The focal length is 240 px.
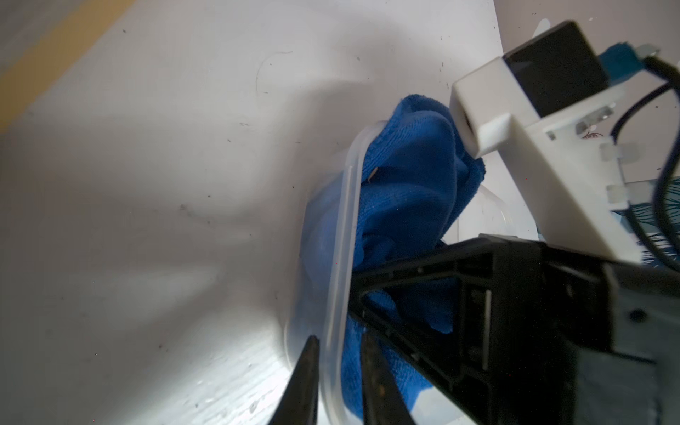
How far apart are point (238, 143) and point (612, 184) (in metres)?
0.156

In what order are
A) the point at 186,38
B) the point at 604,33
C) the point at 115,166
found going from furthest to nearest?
1. the point at 604,33
2. the point at 186,38
3. the point at 115,166

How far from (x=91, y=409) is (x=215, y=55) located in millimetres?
150

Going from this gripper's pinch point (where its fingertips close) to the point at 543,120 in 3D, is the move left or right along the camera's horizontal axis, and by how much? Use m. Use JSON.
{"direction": "right", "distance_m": 0.071}

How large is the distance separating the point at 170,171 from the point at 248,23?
0.303 feet

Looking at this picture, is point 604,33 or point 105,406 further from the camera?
point 604,33

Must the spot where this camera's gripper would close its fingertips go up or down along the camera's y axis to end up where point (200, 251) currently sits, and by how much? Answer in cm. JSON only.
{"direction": "up", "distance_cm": 3.1}

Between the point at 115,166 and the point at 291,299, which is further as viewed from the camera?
the point at 291,299

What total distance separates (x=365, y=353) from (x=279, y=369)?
7.1 centimetres

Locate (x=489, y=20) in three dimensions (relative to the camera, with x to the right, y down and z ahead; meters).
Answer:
(0.264, -0.307, 0.416)

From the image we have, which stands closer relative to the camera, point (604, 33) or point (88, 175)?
point (88, 175)

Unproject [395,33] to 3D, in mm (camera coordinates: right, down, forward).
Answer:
(55, -159, 231)

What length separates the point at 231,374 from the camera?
114 millimetres

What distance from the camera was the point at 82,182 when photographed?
3.52 inches

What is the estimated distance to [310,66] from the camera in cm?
16.0

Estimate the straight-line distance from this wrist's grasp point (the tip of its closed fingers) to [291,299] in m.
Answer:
0.049

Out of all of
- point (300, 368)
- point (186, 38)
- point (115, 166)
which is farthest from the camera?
point (186, 38)

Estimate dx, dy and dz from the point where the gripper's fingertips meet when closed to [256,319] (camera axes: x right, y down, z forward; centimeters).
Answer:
(-4.3, 0.4, 2.9)

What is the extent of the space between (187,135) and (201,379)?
104 mm

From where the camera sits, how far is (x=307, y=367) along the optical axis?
0.075 meters

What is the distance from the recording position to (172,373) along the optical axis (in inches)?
3.97

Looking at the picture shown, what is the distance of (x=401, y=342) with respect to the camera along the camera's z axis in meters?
0.104

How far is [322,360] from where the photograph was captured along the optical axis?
0.295ft

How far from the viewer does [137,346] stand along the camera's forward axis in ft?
0.311

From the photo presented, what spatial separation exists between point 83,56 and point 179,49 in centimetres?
3.5

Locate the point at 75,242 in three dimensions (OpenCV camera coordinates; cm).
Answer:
(-9.6, 1.2, 8.7)

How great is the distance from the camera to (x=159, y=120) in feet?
0.348
